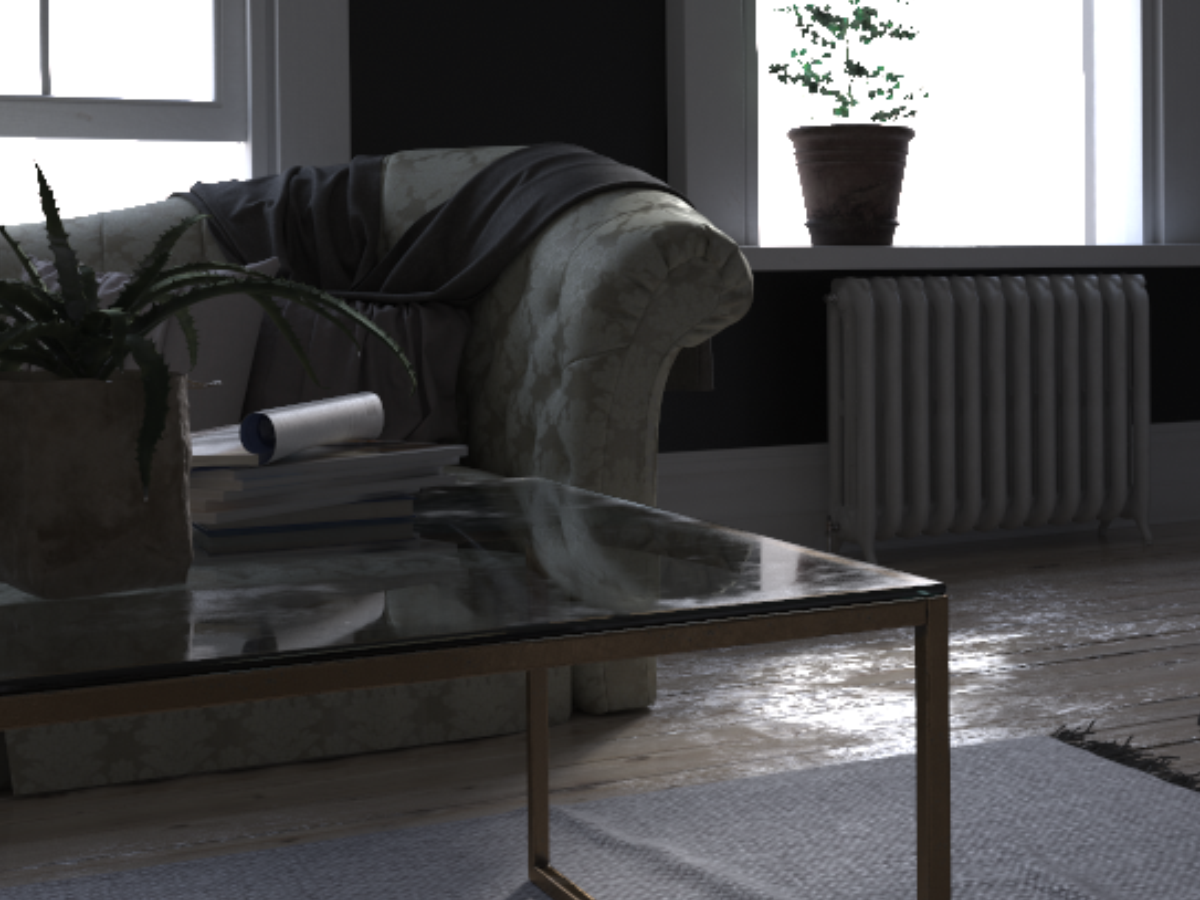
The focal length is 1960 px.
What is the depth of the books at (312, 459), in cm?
226.4
